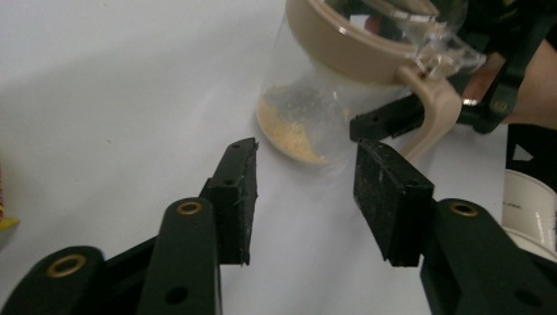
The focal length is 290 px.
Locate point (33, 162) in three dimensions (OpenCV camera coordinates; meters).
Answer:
(-0.126, 0.002, 0.146)

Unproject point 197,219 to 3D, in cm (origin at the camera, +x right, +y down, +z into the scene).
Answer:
(-1.9, 1.5, 6.8)

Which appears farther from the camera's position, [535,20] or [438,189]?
[438,189]

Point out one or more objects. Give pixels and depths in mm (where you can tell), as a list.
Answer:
- jar [329,99]
- little yellow powder [293,134]: 183 mm

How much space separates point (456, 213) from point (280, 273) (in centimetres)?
11.4

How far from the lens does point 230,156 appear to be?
9.2 centimetres

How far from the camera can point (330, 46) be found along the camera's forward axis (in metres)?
0.139

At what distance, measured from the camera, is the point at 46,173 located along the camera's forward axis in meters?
0.145

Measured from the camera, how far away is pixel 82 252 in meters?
0.060

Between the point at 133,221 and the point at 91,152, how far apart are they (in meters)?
0.046

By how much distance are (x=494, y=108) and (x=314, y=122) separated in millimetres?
95

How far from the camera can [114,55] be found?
0.631 ft

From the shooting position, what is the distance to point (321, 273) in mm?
169

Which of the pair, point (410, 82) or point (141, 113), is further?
point (141, 113)

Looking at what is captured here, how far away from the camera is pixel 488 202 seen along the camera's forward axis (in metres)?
0.250

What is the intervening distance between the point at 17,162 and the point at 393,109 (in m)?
0.195

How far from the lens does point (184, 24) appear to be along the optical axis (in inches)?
8.98
